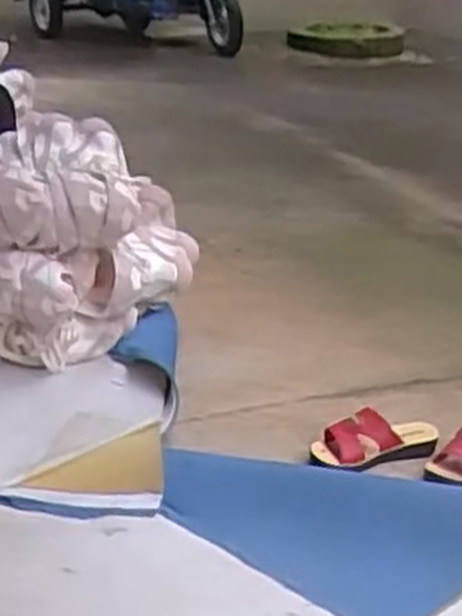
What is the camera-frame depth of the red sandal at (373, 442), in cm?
148.9
